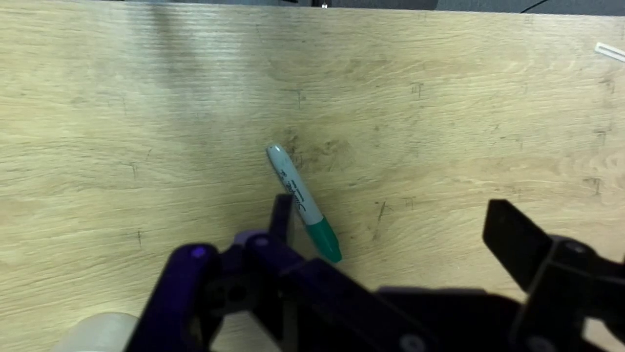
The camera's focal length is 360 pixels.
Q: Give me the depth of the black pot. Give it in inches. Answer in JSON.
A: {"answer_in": null}
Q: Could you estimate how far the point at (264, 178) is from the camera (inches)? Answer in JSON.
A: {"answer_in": 13.9}
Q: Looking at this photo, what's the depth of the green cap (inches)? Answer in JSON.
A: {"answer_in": 14.7}
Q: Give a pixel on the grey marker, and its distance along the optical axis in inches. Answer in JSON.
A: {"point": [307, 208], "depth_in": 14.2}
